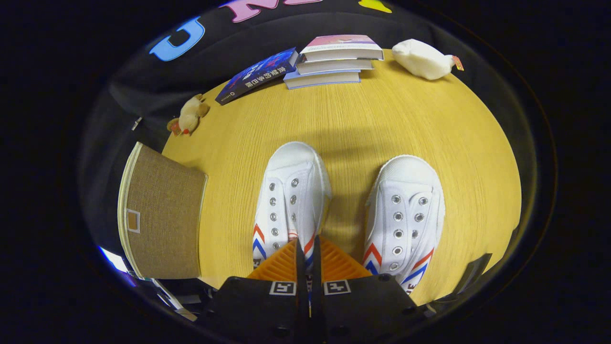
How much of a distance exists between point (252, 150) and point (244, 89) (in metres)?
0.24

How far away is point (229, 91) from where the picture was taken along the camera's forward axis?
33.5cm

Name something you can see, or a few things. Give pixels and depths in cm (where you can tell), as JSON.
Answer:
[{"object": "white plush toy", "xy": [422, 59]}, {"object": "brown fabric storage box", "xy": [160, 215]}, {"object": "dark blue book", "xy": [255, 75], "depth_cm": 29.2}, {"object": "small plush toy", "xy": [189, 117], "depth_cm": 35.7}, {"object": "yellow wooden table", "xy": [382, 124], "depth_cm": 21.0}]

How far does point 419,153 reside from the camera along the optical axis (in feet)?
0.58

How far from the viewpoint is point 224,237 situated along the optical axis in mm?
222

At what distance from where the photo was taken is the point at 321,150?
0.22 meters

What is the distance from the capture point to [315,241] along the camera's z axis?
0.13 meters

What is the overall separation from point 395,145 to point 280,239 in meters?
0.20

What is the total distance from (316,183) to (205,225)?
252 mm

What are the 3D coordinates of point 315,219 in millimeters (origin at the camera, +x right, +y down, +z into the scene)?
(5, 42, 137)

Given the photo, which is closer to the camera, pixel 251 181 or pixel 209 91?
pixel 251 181

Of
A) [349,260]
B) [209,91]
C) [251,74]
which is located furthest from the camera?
[209,91]

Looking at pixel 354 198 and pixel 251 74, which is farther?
pixel 251 74

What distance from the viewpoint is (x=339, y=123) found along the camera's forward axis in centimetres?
23.3

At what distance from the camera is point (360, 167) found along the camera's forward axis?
0.20 meters

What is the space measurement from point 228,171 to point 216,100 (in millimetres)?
303

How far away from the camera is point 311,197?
143 millimetres

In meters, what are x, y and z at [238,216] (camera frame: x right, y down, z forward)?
(-0.115, 0.071, 0.227)
